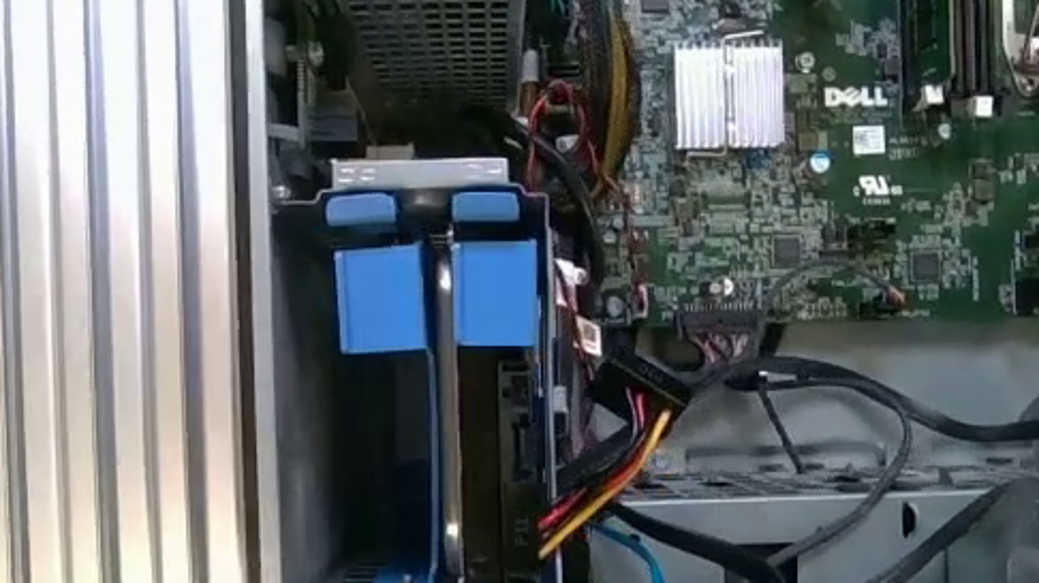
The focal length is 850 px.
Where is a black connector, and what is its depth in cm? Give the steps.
Position in the image: (629, 374)
Endpoints: (599, 369), (683, 411)
Apparent span = √((683 - 599)² + (411 - 369)²) = 94 px
Physical span ≈ 2.3 cm
Distance = focal length × physical span / apparent span = 850 × 2.3 / 94 = 20.8 cm
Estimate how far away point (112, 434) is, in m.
0.372
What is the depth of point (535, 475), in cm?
21.8
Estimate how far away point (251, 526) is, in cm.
20.5
